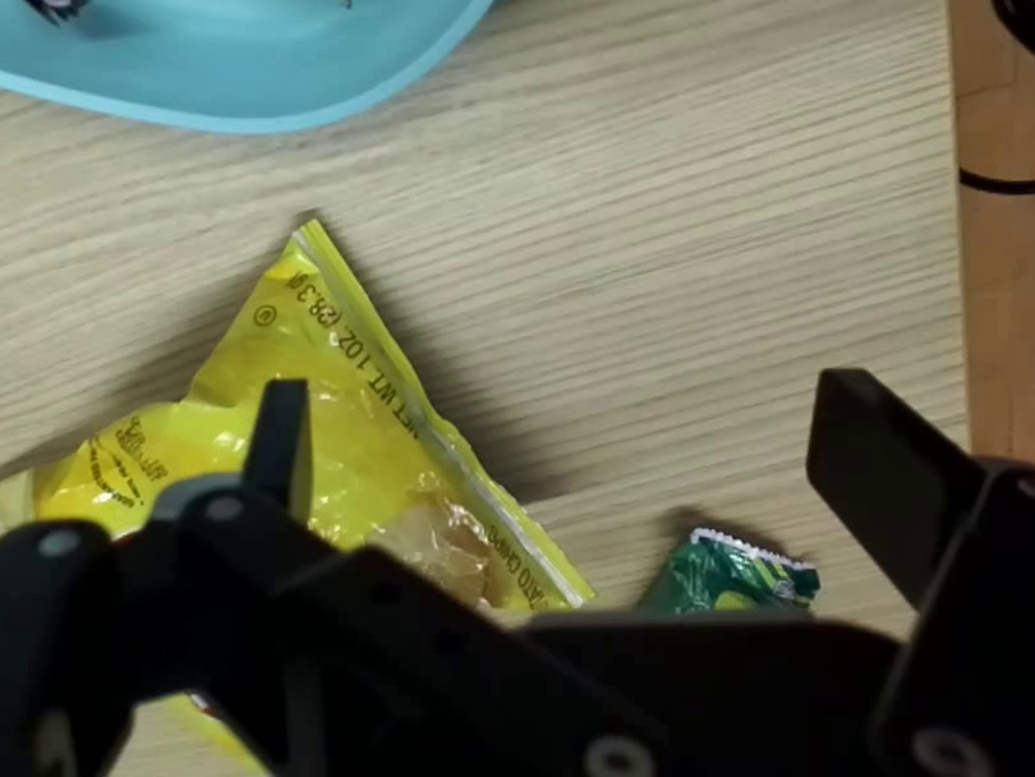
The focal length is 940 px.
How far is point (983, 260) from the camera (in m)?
1.140
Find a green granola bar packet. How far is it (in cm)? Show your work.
Position in the image: (727, 574)
Endpoints: (663, 572), (814, 567)
Size in the image = sqrt((814 - 663)^2 + (572 - 567)^2) = 151 px
Physical size: about 4.8 cm
Distance = focal length * physical size / size in the image = 940 * 4.8 / 151 = 29.9 cm
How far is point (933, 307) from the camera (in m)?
0.261
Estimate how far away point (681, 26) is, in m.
0.227
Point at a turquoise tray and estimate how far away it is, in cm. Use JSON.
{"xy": [205, 46], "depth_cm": 22.4}
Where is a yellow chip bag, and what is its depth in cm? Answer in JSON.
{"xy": [404, 491], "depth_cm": 24.4}
